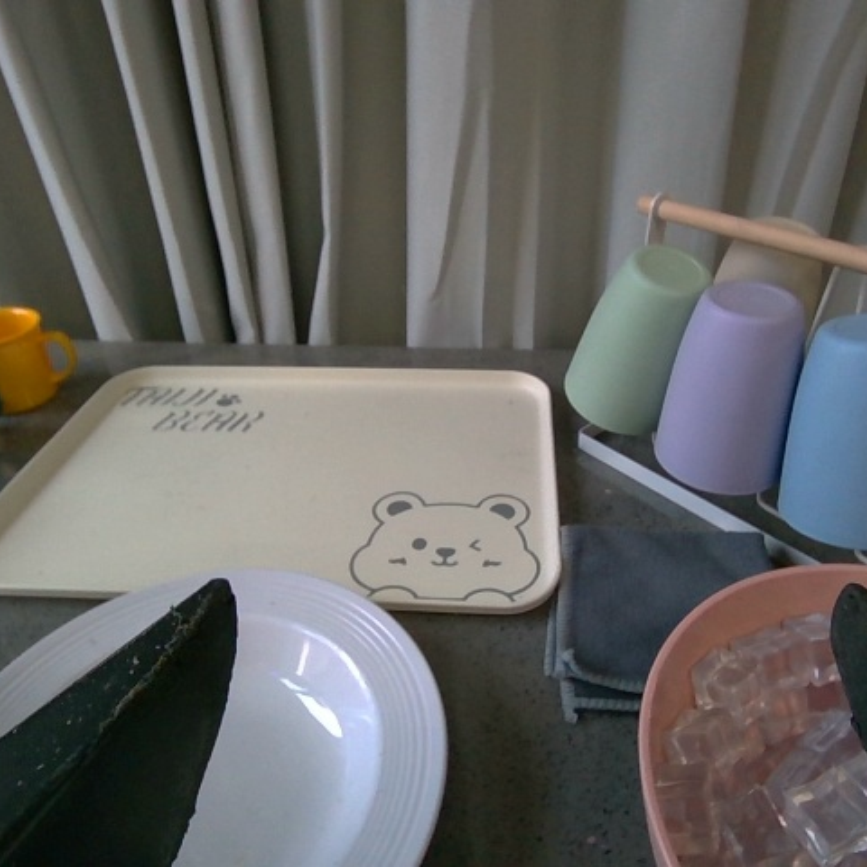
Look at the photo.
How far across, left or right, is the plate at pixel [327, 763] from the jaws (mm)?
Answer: Left: 75 mm
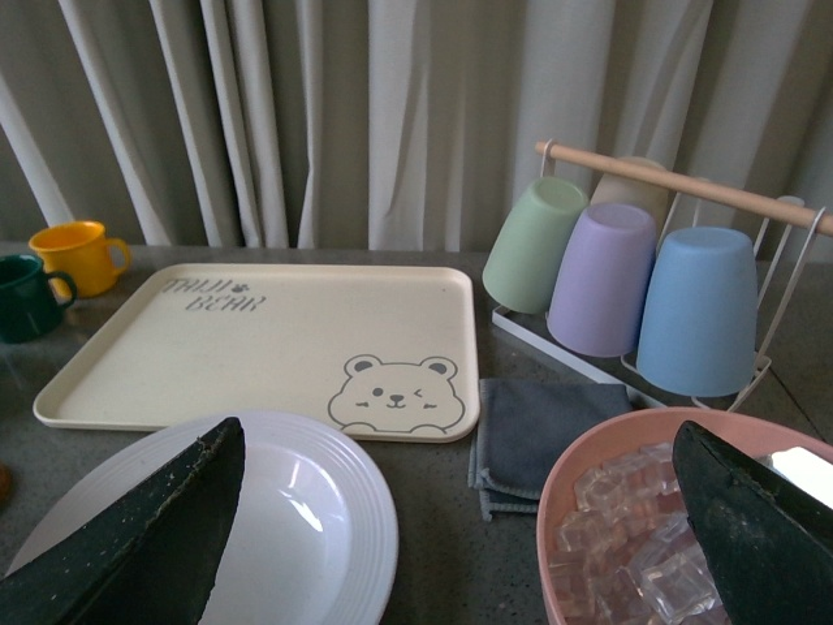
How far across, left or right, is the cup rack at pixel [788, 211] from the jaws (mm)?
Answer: Right: 256 mm
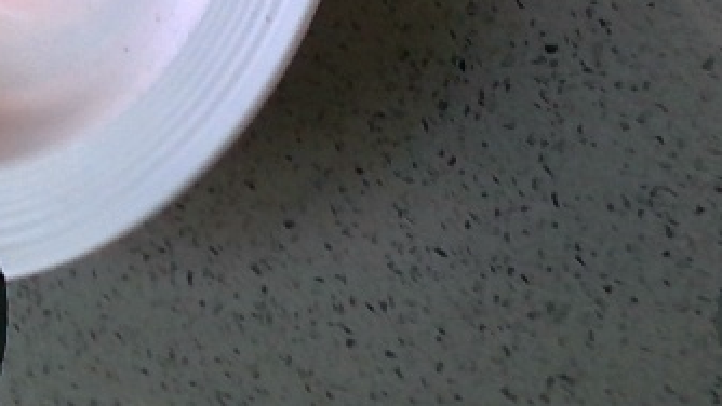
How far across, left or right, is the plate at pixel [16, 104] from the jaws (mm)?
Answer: Left: 89 mm
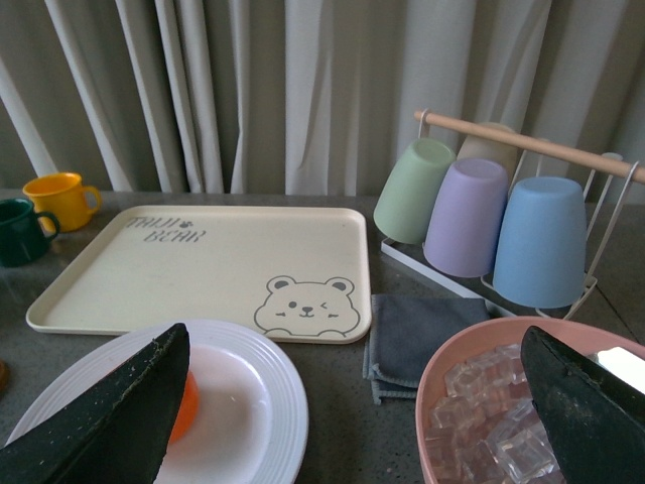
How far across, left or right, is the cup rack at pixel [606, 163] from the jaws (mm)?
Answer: Right: 255 mm
